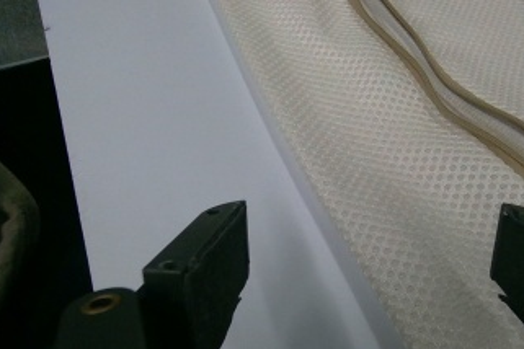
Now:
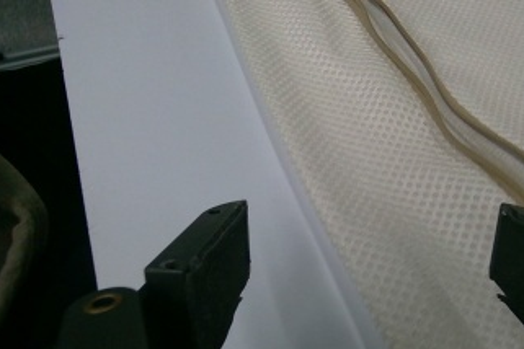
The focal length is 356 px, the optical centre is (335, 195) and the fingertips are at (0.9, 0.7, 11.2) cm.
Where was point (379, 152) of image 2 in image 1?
[374, 129]
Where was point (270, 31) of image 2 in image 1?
[260, 16]
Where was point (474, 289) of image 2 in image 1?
[485, 269]
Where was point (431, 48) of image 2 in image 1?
[422, 28]
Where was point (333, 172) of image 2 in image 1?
[328, 148]
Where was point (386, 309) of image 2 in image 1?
[394, 291]
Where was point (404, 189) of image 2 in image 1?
[400, 164]
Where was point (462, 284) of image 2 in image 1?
[473, 264]
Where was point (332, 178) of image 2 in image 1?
[327, 154]
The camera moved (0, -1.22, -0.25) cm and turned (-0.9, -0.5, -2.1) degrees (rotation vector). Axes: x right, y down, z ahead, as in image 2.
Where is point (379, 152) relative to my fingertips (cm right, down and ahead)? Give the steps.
Match in image 1: (374, 129)
Lens distortion: small
Without the rotation = (374, 129) rotated by (0.9, 0.5, 2.1) degrees = (380, 125)
Shift in y = 125 - 152 = -27 px
Pixels from centre = 125 - 195 = -70 px
Depth = (focal length * move down - pixels from centre * move ahead) / shift = (356 * (-1.22) - (-70) * (-0.25)) / (-27) = (-434.32 - 17.5) / (-27) = -451.82 / (-27) = 16.7 cm
Right of the camera = (x - centre x) * depth / focal length = (379 - 335) * 16.7 / 356 = 2.1 cm
Down from the camera = (y - centre y) * depth / focal length = (152 - 195) * 16.7 / 356 = -2.0 cm
From the fingertips = (right, down, depth) - fingertips = (2.1, -2.0, 16.7) - (0.9, 0.7, 11.2) = (1.2, -2.7, 5.5) cm
Is that point where the fingertips would close? no
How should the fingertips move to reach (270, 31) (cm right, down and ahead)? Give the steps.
Match in image 1: (260, 16)
Lens distortion: small
Without the rotation = (260, 16) rotated by (0.9, 0.5, 2.1) degrees = (269, 7)
Shift in y = 7 - 31 = -24 px
Pixels from centre = 7 - 195 = -188 px
Depth = (focal length * move down - pixels from centre * move ahead) / shift = (356 * (-1.22) - (-188) * (-0.25)) / (-24) = (-434.32 - 47) / (-24) = -481.32 / (-24) = 20.1 cm
Right of the camera = (x - centre x) * depth / focal length = (270 - 335) * 20.1 / 356 = -3.7 cm
Down from the camera = (y - centre y) * depth / focal length = (31 - 195) * 20.1 / 356 = -9.3 cm
From the fingertips = (right, down, depth) - fingertips = (-3.7, -9.3, 20.1) - (0.9, 0.7, 11.2) = (-4.6, -10.0, 8.9) cm
Is that point where the fingertips would close? no
